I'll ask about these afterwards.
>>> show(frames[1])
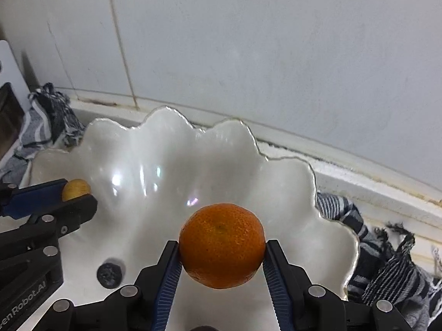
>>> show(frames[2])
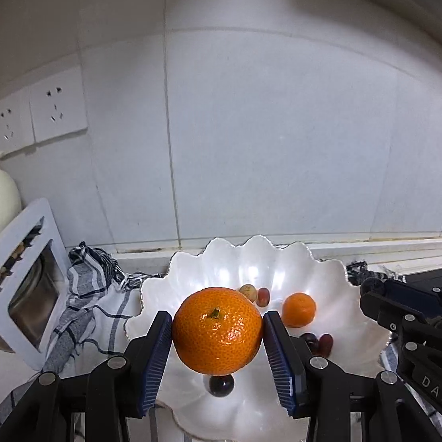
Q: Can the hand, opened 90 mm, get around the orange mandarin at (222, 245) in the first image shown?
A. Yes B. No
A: A
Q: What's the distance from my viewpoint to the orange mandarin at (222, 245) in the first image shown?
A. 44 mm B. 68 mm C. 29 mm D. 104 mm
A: D
